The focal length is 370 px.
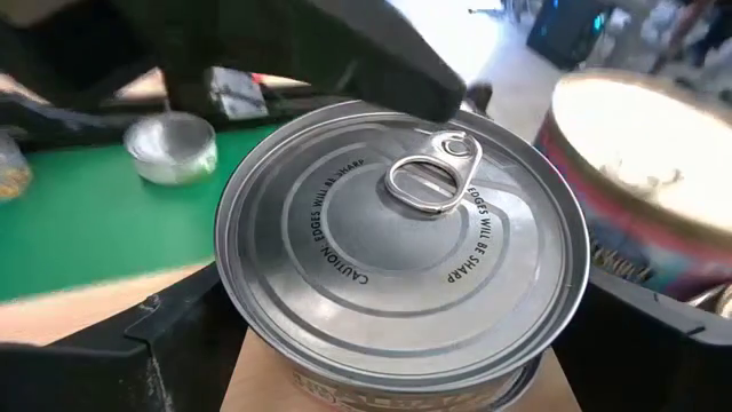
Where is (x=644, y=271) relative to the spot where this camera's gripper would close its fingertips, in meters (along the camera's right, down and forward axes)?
(0.079, 0.002, 0.009)

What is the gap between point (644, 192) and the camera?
0.11m

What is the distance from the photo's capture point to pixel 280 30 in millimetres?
72

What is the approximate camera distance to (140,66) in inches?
4.07

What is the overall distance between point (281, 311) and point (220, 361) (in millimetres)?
21

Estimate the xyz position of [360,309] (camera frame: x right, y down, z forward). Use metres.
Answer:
(-0.001, 0.020, 0.074)

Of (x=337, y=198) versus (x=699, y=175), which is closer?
(x=337, y=198)

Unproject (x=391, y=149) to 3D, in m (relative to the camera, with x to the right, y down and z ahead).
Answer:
(0.007, -0.015, 0.097)

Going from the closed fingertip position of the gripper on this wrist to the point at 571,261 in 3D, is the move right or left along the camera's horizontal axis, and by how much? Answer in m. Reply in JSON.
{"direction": "right", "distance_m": 0.035}

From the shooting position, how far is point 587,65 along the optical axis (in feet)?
9.59

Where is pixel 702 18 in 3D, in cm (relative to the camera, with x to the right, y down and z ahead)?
(253.4, -141.3, 276.2)

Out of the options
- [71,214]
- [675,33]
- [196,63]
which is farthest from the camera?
[675,33]

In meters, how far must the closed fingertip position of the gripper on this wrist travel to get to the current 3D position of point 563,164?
0.07

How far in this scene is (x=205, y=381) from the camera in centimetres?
7.6

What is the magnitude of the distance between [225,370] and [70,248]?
1.093ft

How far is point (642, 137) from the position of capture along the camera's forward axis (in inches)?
5.24

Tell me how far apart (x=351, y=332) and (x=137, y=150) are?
0.40m

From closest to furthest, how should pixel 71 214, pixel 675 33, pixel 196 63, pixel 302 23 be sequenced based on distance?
pixel 302 23 → pixel 196 63 → pixel 71 214 → pixel 675 33

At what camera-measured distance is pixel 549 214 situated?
0.09 metres

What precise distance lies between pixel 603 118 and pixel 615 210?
0.04 meters

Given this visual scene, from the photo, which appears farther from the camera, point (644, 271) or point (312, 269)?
point (644, 271)

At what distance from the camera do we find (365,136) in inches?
3.90

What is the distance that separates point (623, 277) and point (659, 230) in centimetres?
2.2

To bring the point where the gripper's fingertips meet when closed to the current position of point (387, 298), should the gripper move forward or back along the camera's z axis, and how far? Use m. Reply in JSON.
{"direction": "back", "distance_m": 0.034}

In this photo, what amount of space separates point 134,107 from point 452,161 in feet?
1.60

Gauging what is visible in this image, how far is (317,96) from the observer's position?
51.6 cm

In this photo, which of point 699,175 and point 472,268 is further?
point 699,175
